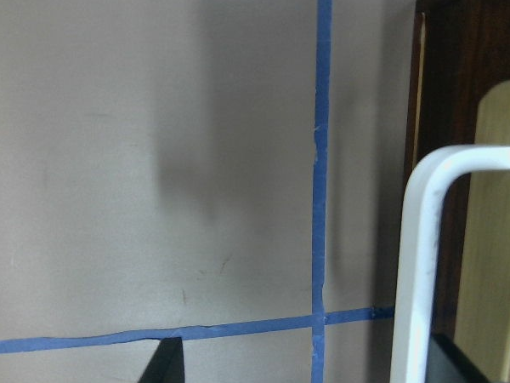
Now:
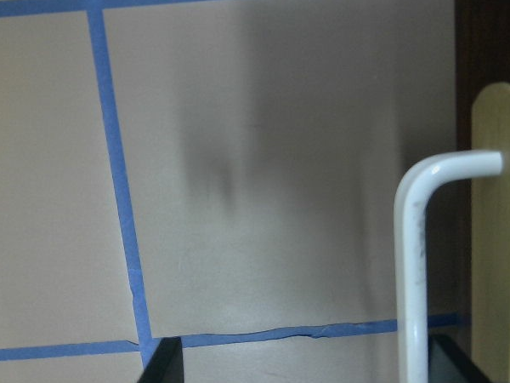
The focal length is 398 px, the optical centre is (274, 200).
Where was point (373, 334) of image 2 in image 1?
[227, 337]
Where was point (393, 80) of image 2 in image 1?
[248, 81]
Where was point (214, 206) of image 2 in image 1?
[53, 199]
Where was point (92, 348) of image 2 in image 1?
out of view
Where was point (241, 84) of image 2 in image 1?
[85, 69]
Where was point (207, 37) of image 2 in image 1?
[46, 14]
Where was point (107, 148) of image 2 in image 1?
out of view
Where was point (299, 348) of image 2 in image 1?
[149, 352]
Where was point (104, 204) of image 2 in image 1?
out of view
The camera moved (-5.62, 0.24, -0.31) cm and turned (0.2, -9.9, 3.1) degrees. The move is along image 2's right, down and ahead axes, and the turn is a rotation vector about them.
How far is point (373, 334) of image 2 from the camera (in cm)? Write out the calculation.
Same point in image 1: (227, 337)
Lens distortion: small
Corrected for the turn = (227, 337) rotated by (-0.2, 9.9, -3.1) degrees = (303, 339)
Disparity in x = 303 - 373 = -70 px
Pixels from centre = 303 - 274 = 29 px
Depth = (focal length · move right - pixels from centre · move ahead) / disparity = (398 · (-5.62) - 29 · (-0.31)) / (-70) = (-2236.76 - (-8.99)) / (-70) = -2227.77 / (-70) = 31.8 cm
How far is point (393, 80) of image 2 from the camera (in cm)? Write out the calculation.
Same point in image 1: (248, 81)
Lens distortion: small
Corrected for the turn = (248, 81) rotated by (-0.2, 9.9, -3.1) degrees = (311, 82)
Disparity in x = 311 - 393 = -82 px
Pixels from centre = 311 - 274 = 37 px
Depth = (focal length · move right - pixels from centre · move ahead) / disparity = (398 · (-5.62) - 37 · (-0.31)) / (-82) = (-2236.76 - (-11.47)) / (-82) = -2225.29 / (-82) = 27.1 cm
